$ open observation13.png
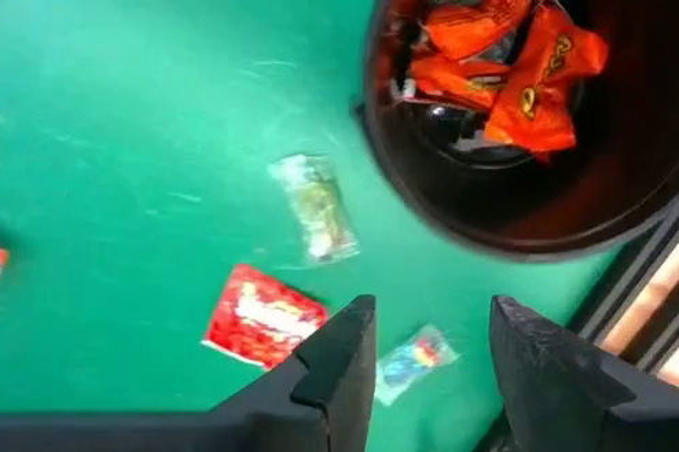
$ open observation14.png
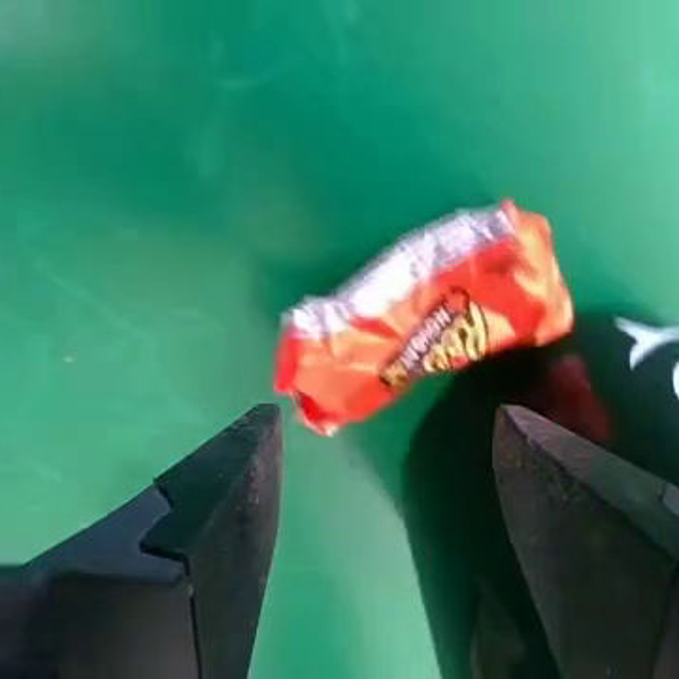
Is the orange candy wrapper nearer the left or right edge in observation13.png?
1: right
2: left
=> 1: right
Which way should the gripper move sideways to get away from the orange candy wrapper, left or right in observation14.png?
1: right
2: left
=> 2: left
